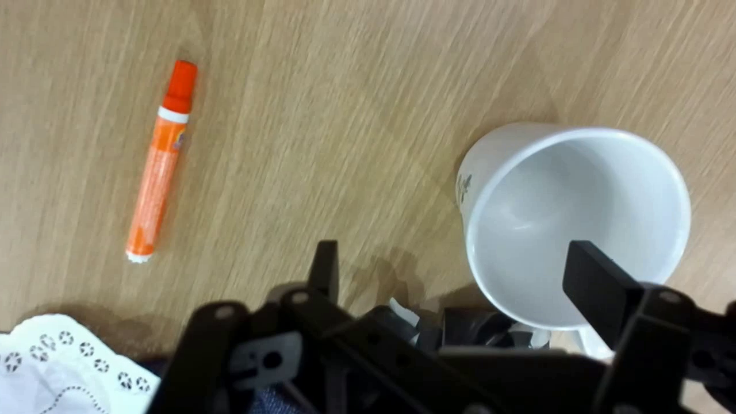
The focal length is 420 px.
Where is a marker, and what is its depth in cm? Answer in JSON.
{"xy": [154, 172], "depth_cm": 24.8}
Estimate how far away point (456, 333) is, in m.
0.272
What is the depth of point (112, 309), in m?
0.295
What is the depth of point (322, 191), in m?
0.263
